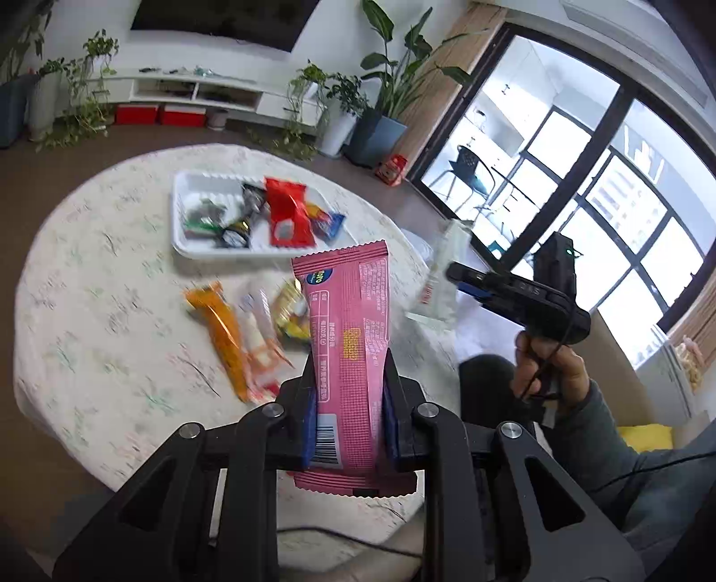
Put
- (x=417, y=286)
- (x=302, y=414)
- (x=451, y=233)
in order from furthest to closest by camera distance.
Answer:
(x=417, y=286)
(x=451, y=233)
(x=302, y=414)

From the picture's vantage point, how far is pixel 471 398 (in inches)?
12.74

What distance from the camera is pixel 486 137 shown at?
2687mm

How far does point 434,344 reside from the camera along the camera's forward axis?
403mm

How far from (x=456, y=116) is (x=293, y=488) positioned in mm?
3079

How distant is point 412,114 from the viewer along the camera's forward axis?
224.8 centimetres

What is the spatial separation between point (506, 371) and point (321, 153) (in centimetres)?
229.2

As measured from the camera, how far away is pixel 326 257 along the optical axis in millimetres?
117

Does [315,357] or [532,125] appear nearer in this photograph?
[315,357]

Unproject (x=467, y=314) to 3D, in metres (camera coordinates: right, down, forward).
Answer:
(0.734, 0.172, 1.604)

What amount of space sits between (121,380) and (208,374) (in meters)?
0.09

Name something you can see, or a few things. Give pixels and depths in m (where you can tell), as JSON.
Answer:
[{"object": "pink wafer pack", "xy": [347, 353], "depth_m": 0.095}, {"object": "round table", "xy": [90, 340]}, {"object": "white tray", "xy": [178, 220], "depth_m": 0.300}, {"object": "pink packet", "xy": [347, 323], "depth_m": 0.102}]

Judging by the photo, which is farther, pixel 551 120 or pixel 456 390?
pixel 551 120

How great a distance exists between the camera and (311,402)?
84 millimetres

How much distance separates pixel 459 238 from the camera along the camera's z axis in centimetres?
31.0

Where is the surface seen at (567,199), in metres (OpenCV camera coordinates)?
(1.666, -0.667, 1.545)

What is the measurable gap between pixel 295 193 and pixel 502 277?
12.53 inches

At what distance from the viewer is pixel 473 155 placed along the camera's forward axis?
2.33 meters
